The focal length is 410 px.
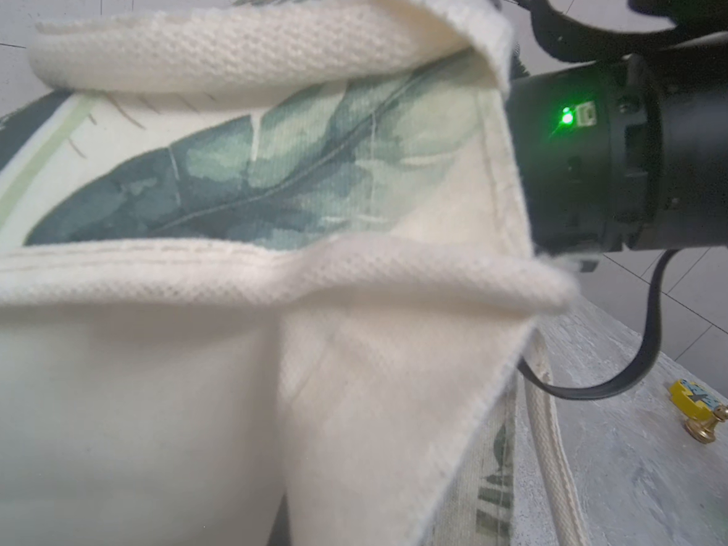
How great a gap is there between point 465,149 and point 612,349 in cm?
59.6

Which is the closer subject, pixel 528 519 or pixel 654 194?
pixel 654 194

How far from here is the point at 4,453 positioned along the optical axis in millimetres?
85

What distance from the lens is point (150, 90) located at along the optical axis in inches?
3.09

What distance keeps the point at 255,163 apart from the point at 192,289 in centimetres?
2.5

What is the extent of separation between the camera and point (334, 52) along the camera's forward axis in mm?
74

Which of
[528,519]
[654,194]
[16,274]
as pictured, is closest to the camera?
[16,274]

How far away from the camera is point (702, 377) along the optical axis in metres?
0.67

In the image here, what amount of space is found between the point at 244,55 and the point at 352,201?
34mm

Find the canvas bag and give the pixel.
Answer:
(123, 379)

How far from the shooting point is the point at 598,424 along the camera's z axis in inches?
17.45

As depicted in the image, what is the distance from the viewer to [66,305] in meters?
0.07

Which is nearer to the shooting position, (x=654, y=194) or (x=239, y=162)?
(x=239, y=162)

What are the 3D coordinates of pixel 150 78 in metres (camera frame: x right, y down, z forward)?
(-0.044, -0.037, 0.078)

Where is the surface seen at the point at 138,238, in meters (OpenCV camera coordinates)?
(-0.042, -0.006, 0.071)

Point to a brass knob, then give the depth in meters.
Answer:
(701, 411), 0.515 meters

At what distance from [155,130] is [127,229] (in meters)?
0.02

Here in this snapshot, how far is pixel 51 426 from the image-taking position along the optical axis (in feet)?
0.27

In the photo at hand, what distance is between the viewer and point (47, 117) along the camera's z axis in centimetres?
7.9
